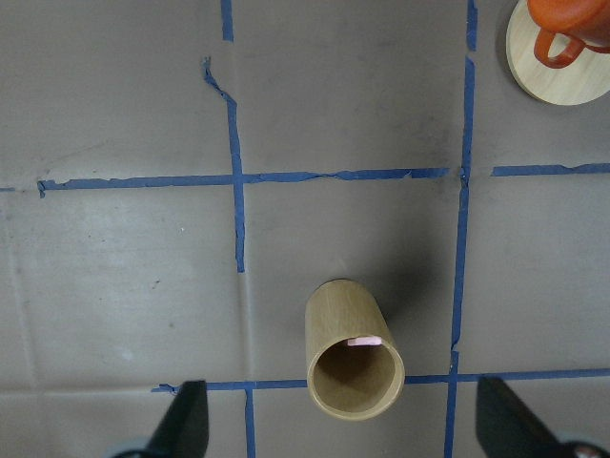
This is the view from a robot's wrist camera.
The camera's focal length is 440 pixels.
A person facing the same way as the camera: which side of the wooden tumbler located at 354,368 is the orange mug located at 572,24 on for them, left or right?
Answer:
right
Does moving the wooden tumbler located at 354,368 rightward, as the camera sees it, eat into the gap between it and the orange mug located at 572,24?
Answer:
yes
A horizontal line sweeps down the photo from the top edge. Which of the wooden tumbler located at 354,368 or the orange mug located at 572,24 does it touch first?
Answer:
the orange mug
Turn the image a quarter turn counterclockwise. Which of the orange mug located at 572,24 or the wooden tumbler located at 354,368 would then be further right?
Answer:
the wooden tumbler
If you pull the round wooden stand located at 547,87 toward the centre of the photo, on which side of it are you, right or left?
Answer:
left
